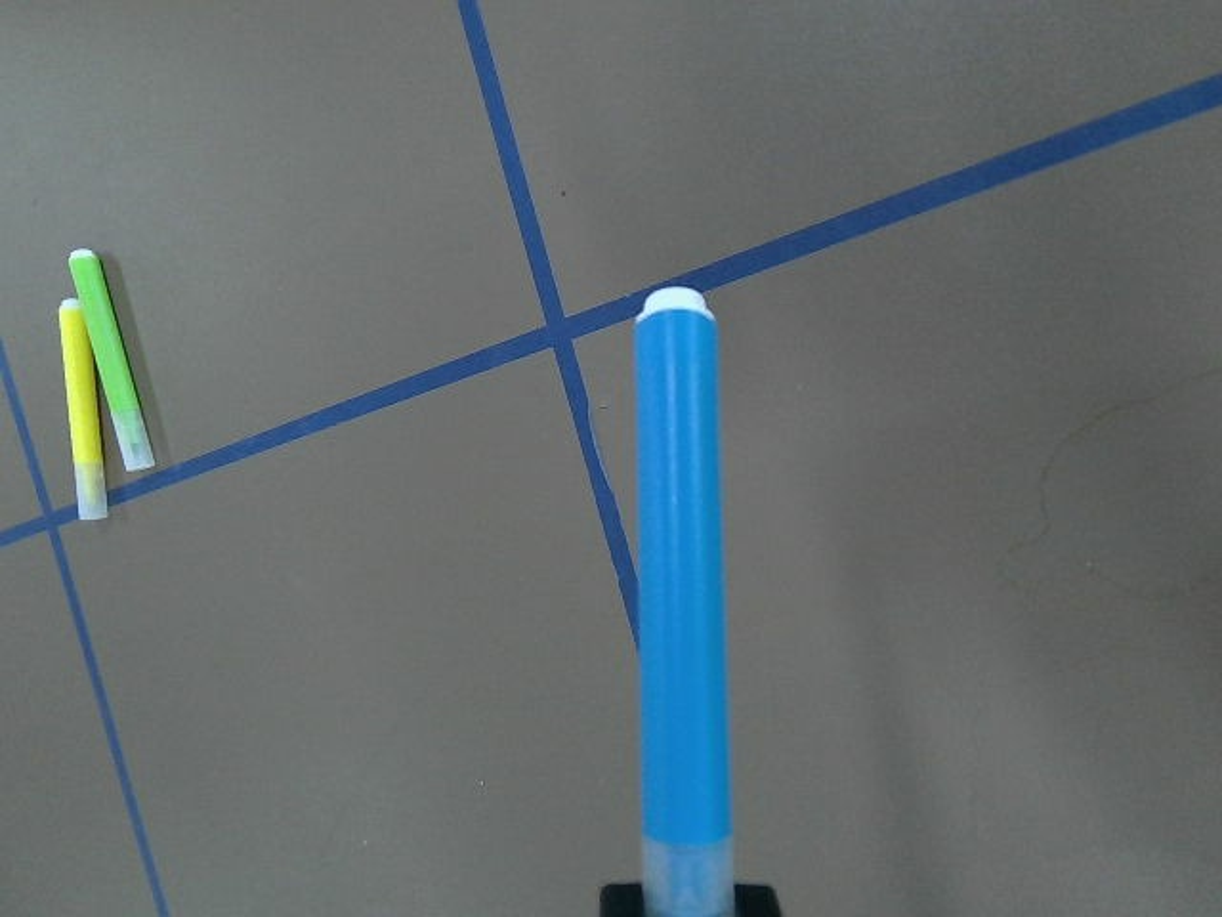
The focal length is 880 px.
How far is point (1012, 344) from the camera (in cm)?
32.3
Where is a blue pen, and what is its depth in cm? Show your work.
Position in the image: (684, 730)
Endpoints: (641, 603), (723, 602)
Apparent size = sqrt((723 - 641)**2 + (603 - 602)**2) = 82 px
Physical size ~ 1.4 cm
Depth = focal length * physical size / apparent size = 880 * 1.4 / 82 = 15.0 cm
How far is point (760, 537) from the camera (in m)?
0.37
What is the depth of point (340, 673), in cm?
47.9
